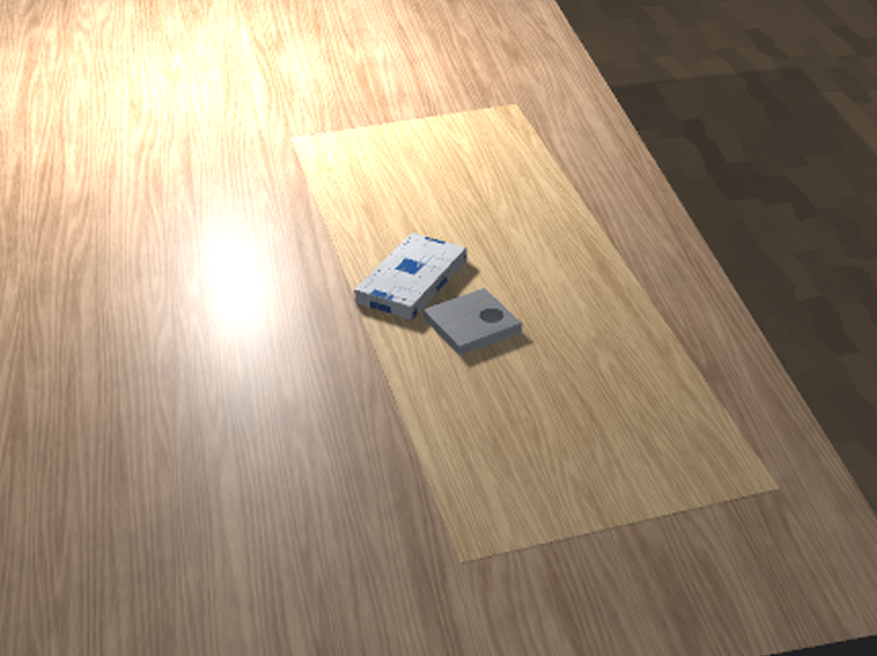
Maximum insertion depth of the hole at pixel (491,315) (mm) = 8
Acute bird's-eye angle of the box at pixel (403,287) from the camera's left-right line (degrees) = 62
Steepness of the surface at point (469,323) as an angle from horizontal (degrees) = 1
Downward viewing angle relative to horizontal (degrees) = 37
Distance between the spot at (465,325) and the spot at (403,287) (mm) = 74
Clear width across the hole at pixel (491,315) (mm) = 21
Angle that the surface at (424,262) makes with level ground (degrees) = 0
